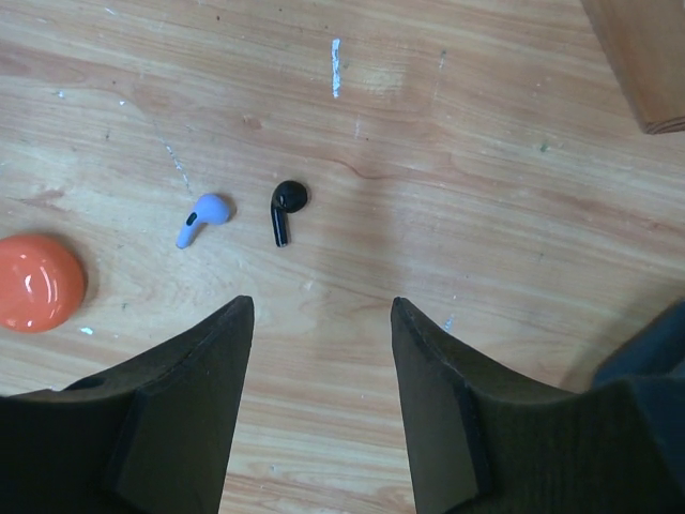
What's the lateral misalignment of the lilac earbud relative to the jaws?
5.5 centimetres left
How far does the hand need to go straight ahead to be even with the lilac earbud?
6.3 centimetres
